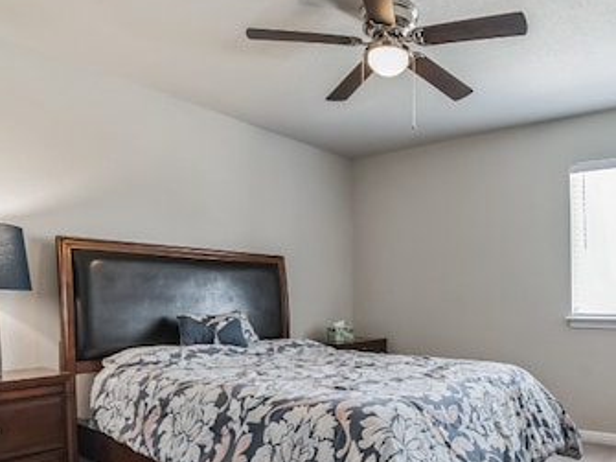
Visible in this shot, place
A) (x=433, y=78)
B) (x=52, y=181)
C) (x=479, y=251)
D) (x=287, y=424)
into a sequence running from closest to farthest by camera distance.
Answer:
1. (x=287, y=424)
2. (x=433, y=78)
3. (x=52, y=181)
4. (x=479, y=251)

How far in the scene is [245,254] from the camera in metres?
4.07

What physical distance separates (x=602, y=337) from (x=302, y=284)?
2475 mm

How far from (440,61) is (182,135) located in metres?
1.88

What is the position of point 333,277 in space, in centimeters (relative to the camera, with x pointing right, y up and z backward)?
(27, -44, -481)

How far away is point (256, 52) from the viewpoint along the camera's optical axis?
9.89ft

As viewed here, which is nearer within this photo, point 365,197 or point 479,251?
point 479,251

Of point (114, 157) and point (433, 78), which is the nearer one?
point (433, 78)

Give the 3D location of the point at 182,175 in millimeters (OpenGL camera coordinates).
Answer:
(-833, 366, -3847)

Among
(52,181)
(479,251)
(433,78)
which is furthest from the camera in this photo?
(479,251)

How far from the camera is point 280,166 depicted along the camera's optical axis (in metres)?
4.48

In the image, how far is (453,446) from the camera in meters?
1.77

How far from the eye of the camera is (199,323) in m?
3.34

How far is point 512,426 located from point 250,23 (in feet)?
7.63

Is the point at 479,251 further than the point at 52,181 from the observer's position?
Yes

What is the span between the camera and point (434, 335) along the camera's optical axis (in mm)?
4284

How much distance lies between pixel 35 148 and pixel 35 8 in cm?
78

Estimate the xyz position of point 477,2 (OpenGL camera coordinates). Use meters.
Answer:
(0.79, 1.04, -2.36)

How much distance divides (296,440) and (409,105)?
2.58 meters

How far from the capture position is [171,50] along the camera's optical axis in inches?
122

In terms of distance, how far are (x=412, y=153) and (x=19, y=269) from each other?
3.15m

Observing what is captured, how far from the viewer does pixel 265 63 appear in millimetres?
3145

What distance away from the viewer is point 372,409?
5.46 ft
